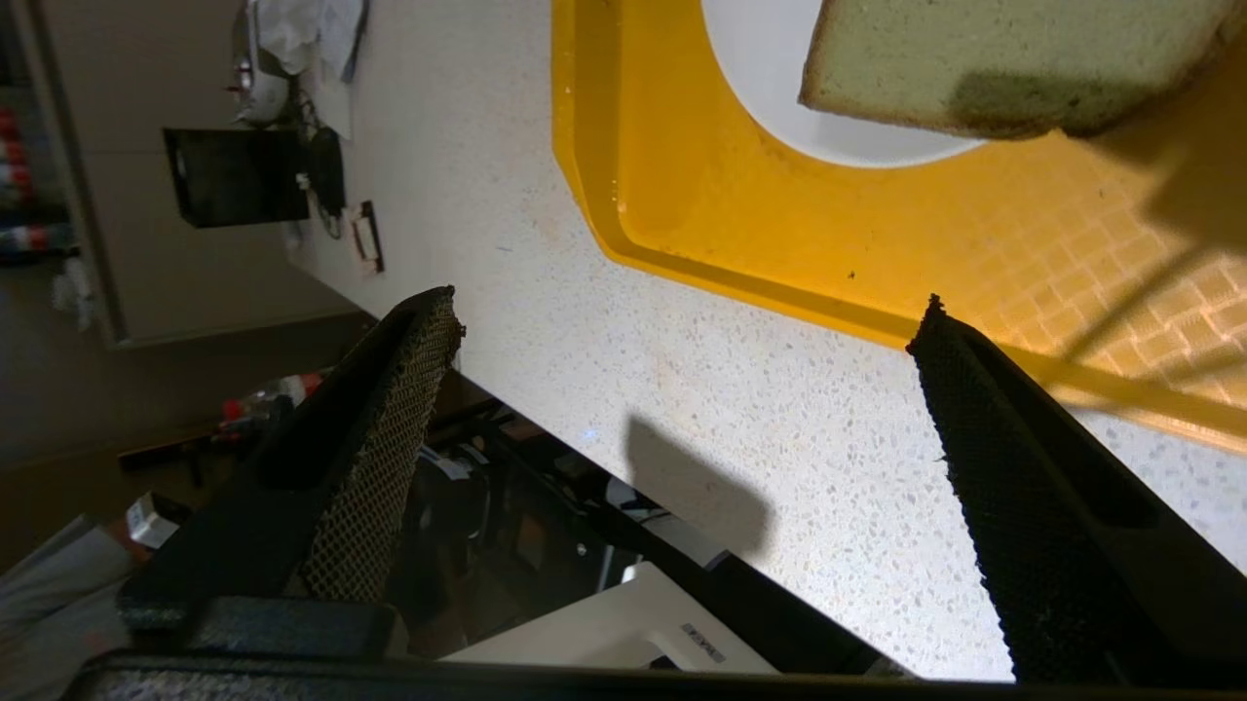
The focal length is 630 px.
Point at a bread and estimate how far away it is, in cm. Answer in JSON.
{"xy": [1003, 58], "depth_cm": 20.6}
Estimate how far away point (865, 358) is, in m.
0.304
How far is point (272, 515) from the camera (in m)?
0.072
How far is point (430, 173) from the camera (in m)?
0.626
